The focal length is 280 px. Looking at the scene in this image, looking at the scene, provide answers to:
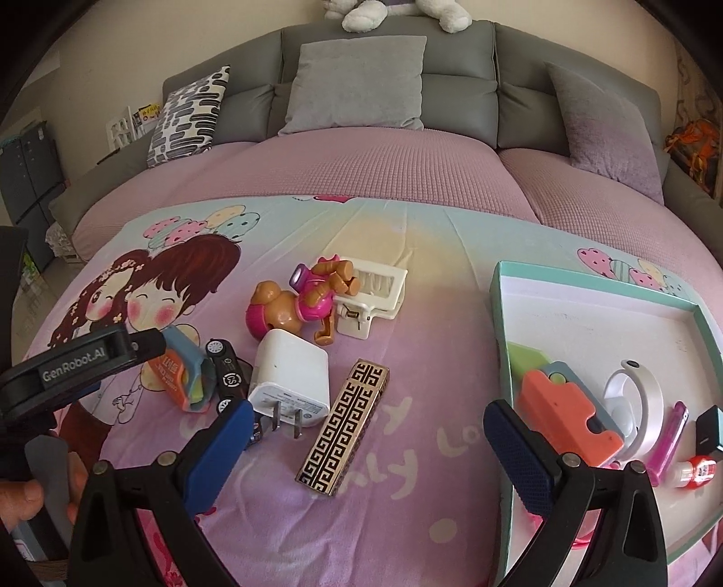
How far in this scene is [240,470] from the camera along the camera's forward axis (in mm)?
131

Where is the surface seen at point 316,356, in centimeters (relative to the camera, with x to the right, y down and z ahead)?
(-2.9, 2.2, 15.8)

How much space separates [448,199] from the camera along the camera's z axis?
0.347 metres

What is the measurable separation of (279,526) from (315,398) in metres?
0.076

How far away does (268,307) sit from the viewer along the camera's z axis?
0.539 ft

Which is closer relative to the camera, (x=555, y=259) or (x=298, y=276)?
(x=298, y=276)

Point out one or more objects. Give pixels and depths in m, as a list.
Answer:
- patterned bar (345, 425): 0.138 m
- tray (501, 316): 0.155 m

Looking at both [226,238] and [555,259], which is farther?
[226,238]

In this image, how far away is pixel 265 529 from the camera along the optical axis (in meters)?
0.109

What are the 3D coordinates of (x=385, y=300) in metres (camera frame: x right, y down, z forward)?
(0.012, -0.012, 0.179)

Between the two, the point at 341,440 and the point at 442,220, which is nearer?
the point at 341,440

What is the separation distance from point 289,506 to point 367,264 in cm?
16.2

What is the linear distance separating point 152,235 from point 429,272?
0.384m

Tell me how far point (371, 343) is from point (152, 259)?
29.2 centimetres

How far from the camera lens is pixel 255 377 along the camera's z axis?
130 mm

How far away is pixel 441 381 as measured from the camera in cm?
16.3

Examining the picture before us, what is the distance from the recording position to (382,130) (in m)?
0.571

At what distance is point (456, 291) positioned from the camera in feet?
0.683
